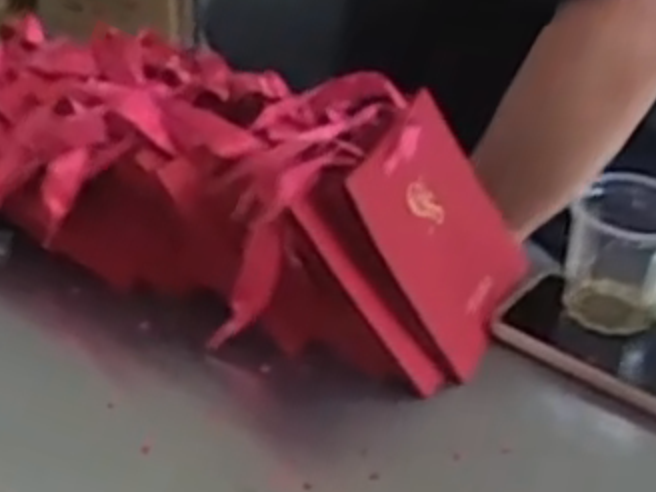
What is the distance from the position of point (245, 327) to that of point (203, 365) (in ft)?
0.127

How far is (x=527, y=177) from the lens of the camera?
1.049 meters

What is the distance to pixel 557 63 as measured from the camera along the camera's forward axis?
3.242 feet

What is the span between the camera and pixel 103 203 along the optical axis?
749 millimetres

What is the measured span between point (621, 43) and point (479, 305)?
33.7 centimetres

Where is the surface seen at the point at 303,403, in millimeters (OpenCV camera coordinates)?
(-15, 93, 702)

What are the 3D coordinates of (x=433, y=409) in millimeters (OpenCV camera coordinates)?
(60, 93, 687)

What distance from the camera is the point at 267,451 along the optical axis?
67.6 cm

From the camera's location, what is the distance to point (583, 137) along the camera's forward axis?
1.038 metres

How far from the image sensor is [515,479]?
2.124 feet

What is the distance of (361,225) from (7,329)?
0.245 metres

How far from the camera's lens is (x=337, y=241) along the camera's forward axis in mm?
683

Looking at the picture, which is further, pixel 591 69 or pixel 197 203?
pixel 591 69

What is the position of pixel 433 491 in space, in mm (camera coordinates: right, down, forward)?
(56, 130, 638)

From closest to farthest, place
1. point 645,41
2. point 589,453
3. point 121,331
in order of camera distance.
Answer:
point 589,453, point 121,331, point 645,41

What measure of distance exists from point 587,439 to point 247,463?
190 millimetres

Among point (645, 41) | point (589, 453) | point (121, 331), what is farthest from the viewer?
point (645, 41)

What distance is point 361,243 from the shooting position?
0.691 meters

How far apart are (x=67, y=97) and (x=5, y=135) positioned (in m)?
0.048

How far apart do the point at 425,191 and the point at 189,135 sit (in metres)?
0.151

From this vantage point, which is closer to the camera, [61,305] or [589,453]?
[589,453]

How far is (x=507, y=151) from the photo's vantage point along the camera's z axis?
1.031m
